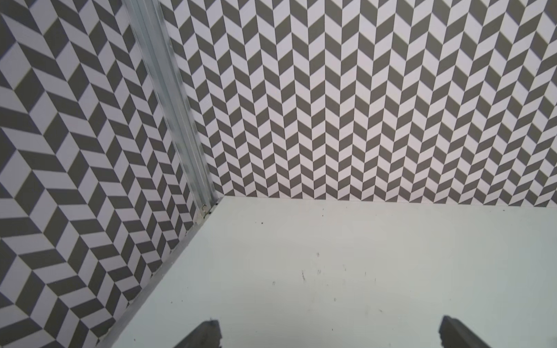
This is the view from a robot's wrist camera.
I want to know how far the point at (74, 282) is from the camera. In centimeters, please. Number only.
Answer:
31.1
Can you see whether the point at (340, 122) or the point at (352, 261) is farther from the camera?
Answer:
point at (340, 122)
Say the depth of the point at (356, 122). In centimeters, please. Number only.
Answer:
40.0
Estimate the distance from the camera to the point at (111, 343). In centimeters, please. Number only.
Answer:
31.2
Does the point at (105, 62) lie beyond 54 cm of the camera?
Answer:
no
